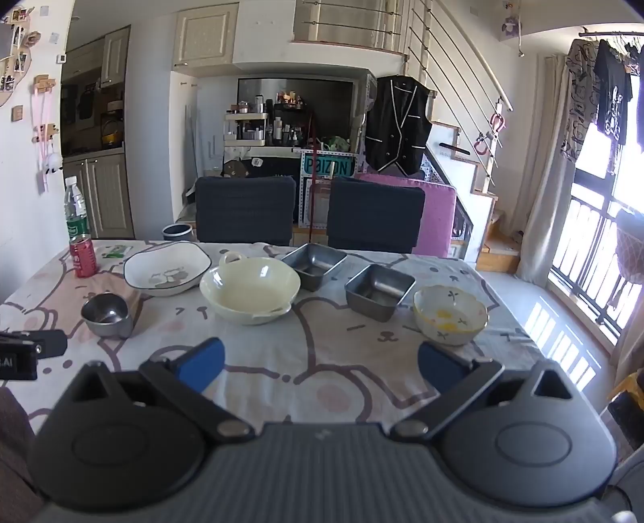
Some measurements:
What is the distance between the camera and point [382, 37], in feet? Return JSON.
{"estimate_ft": 5.1}

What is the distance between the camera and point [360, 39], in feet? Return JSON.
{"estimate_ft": 5.8}

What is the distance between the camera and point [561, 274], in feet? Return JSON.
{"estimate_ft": 7.1}

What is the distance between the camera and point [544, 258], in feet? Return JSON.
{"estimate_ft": 7.4}

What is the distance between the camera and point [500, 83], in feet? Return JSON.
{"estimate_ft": 6.6}

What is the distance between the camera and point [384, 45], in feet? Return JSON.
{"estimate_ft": 5.2}

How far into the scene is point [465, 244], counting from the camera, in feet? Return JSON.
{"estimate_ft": 7.6}

